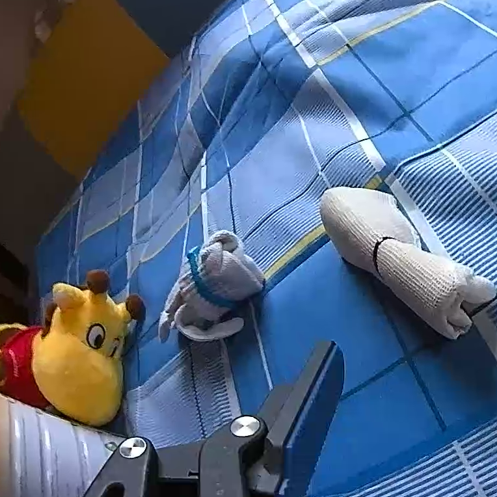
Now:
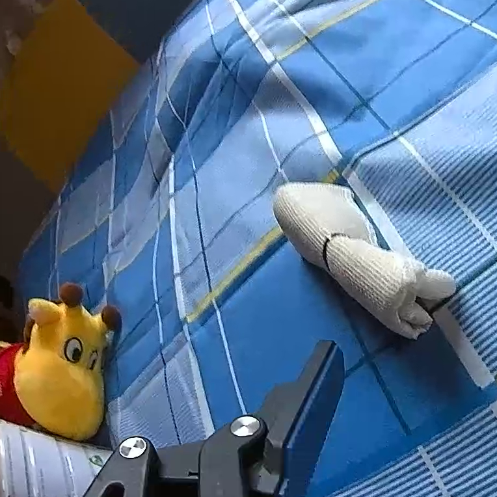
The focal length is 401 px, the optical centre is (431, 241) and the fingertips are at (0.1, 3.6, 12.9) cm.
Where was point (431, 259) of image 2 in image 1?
[472, 266]
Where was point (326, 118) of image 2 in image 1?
[368, 126]
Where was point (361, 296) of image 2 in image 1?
[410, 297]
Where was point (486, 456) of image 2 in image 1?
out of view
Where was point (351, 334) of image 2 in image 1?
[391, 334]
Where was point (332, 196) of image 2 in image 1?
[377, 201]
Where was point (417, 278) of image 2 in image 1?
[467, 282]
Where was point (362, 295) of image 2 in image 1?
[412, 295]
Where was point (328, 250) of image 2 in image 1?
[380, 252]
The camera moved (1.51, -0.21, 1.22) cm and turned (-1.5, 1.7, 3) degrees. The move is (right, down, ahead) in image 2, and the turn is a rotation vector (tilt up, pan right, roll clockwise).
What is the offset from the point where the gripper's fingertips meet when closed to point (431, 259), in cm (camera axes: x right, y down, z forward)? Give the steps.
In image 1: (472, 266)
Lens distortion: small
Corrected for the turn = (472, 266) rotated by (1.5, -1.7, -3) degrees = (461, 254)
Disparity in x = 461 − 431 = 30 px
Pixels from centre = 461 − 431 = 30 px
Depth = (focal length × move right − pixels from centre × move ahead) / disparity = (401 × 1.51 − 30 × 1.22) / 30 = (605.51 − 36.6) / 30 = 568.91 / 30 = 19.0 cm
Right of the camera = (x − centre x) × depth / focal length = (431 − 431) × 19.0 / 401 = 0.0 cm
Down from the camera = (y − centre y) × depth / focal length = (259 − 241) × 19.0 / 401 = 0.9 cm
Offset = (right, down, depth) − fingertips = (0.0, 0.9, 19.0) − (0.1, 3.6, 12.9) = (-0.1, -2.7, 6.1) cm
Between the fingers? no
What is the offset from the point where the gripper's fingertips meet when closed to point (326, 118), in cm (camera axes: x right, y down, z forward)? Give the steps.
In image 1: (368, 126)
Lens distortion: too large to triangulate
Depth ≈ 27.0 cm
Right of the camera ≈ -7.5 cm
Down from the camera ≈ -8.8 cm
Offset = (right, down, depth) − fingertips = (-7.5, -8.8, 27.0) − (0.1, 3.6, 12.9) = (-7.6, -12.4, 14.1) cm
Between the fingers? no
